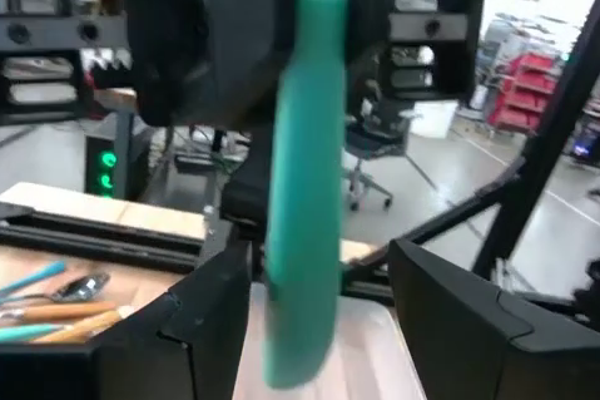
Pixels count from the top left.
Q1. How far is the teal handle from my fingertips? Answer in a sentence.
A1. Right now, the teal handle is 30 mm from the gripper tips.

